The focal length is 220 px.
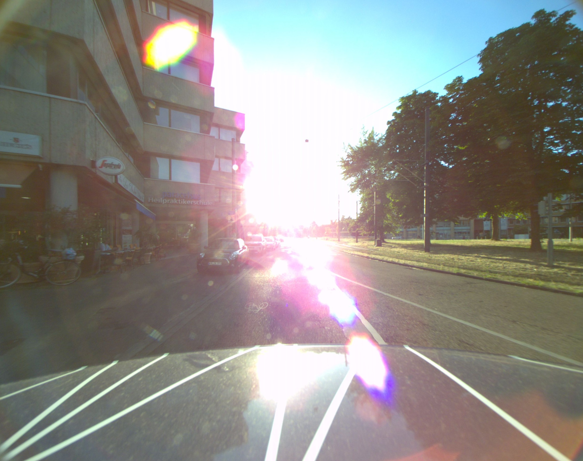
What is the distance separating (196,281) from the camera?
318 inches

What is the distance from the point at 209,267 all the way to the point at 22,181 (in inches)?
218

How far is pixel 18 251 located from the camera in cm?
611

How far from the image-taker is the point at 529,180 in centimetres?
1072

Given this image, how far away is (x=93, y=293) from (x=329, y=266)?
30.4 feet

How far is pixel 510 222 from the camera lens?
244 ft

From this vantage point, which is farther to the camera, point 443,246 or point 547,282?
point 443,246

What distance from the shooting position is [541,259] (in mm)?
10332

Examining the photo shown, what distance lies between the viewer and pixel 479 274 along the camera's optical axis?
8.69 meters

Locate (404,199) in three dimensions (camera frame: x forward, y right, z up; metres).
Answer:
(20.36, 10.79, 2.93)

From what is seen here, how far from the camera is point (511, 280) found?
7620mm

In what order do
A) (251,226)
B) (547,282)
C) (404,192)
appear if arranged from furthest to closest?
(251,226) > (404,192) > (547,282)

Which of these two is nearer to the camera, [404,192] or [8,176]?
[8,176]

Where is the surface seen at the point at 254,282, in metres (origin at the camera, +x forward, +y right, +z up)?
(7.78, -1.30, -1.88)

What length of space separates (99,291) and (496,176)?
69.5 ft

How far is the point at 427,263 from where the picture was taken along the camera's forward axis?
12180 millimetres

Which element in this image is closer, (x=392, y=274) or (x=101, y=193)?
(x=392, y=274)

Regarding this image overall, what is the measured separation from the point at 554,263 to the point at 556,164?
567 cm

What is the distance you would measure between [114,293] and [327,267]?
27.3 ft

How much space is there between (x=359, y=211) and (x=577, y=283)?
27.7 meters

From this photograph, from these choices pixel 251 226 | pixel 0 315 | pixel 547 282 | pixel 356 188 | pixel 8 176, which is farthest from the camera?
pixel 251 226

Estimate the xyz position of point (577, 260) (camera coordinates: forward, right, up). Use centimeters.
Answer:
(960, 1321, -140)

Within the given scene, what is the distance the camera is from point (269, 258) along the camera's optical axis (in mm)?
15556
